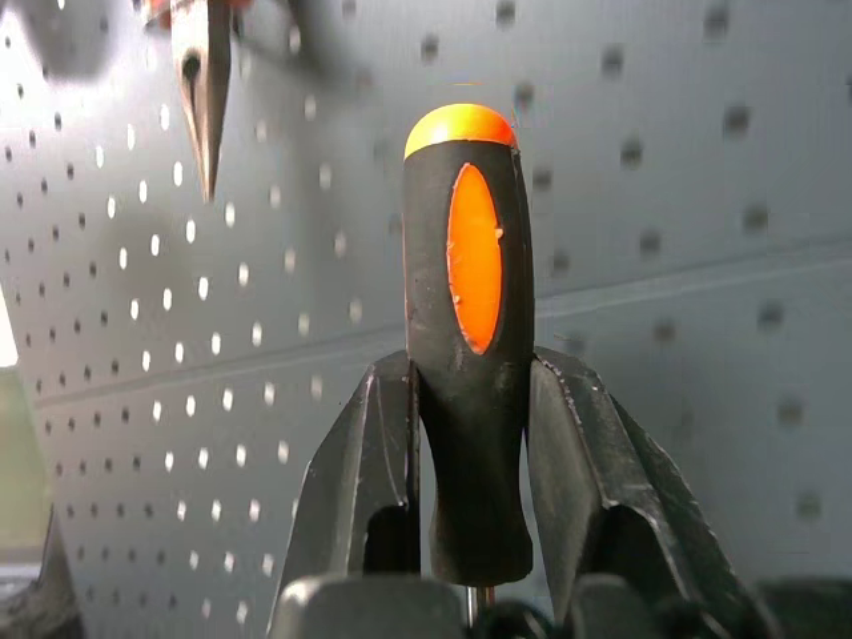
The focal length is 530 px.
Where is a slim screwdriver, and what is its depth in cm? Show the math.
Pixel: (463, 268)
Endpoints: (415, 364), (532, 360)
Apparent size = sqrt((532 - 415)^2 + (364 - 360)^2) = 117 px
Actual size: about 2.0 cm
Distance = focal length * actual size / apparent size = 530 * 2.0 / 117 = 9.1 cm
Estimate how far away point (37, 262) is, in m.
0.28
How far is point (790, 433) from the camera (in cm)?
13.8
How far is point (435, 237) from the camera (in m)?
0.09
